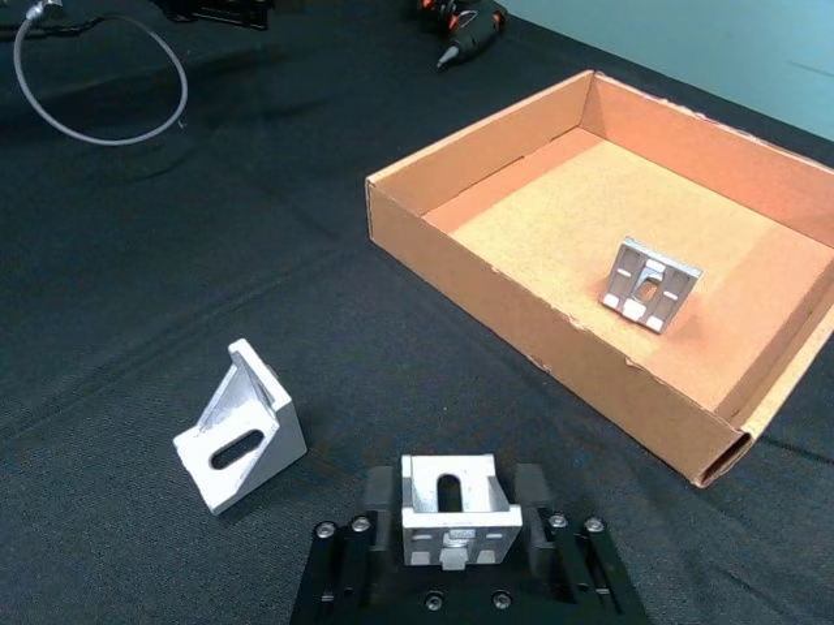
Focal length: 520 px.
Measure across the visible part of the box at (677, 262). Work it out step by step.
Physical size ≈ 20.2 cm
Opposite edges: (486, 119), (809, 361)
Apparent size = sqrt((809 - 486)^2 + (361 - 119)^2) = 404 px
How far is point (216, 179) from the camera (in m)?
0.322
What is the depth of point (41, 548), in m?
0.177
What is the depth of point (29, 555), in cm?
17.6
